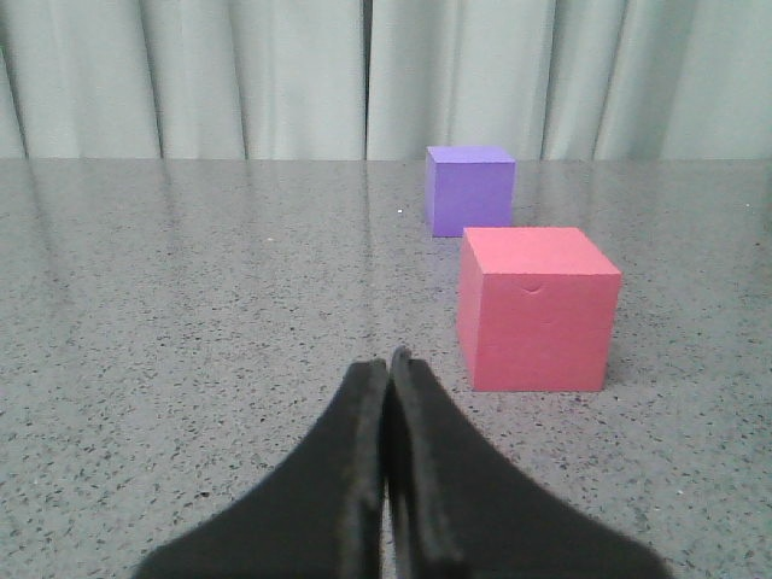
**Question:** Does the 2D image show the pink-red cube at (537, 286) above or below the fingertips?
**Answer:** Above

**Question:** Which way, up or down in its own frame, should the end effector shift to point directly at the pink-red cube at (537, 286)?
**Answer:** Down

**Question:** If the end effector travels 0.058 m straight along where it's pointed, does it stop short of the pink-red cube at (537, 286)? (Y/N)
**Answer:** Y

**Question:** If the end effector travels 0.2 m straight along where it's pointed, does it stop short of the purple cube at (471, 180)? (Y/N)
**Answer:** Y

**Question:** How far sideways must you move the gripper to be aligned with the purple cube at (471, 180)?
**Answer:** Right by 0.068 m

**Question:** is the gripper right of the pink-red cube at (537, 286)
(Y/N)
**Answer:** N

